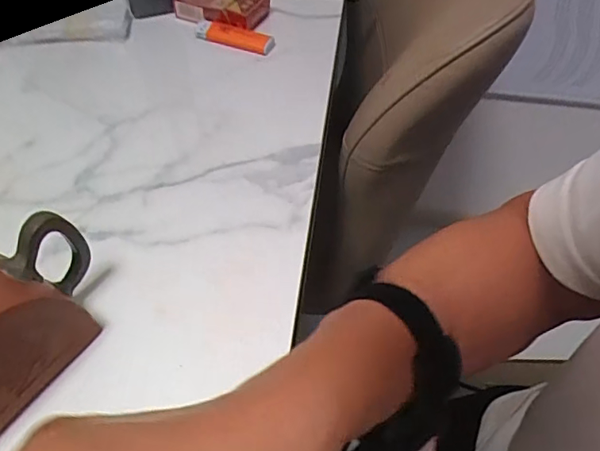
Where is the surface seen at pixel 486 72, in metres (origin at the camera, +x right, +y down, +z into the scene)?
(0.170, -0.139, 0.469)

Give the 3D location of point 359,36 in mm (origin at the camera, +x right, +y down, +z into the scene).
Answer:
(82, -262, 712)

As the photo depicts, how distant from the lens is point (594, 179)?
272 millimetres

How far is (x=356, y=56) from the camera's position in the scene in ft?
2.567

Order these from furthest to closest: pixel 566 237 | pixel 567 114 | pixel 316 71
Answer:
1. pixel 567 114
2. pixel 316 71
3. pixel 566 237

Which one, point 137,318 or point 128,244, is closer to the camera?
point 137,318

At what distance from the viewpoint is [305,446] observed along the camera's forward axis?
193 millimetres

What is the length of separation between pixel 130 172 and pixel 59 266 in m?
0.099

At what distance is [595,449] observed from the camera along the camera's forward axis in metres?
0.254

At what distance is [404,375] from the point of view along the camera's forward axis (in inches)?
9.76

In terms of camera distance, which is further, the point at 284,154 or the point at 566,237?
the point at 284,154

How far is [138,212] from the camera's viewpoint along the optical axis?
15.12 inches

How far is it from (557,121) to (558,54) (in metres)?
0.156

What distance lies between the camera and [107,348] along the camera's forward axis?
1.030ft

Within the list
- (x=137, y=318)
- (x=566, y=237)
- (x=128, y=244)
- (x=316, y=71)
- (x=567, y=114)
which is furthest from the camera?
(x=567, y=114)

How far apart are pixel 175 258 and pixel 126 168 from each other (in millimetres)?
103

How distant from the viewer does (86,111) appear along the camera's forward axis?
1.504 feet

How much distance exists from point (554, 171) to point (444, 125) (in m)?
0.748

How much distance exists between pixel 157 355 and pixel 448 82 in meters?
0.326

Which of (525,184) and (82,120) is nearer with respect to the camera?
(82,120)

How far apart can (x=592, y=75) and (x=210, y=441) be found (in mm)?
1057

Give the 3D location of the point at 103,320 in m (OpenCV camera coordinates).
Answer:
(-0.124, 0.060, 0.325)

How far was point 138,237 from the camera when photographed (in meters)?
0.371
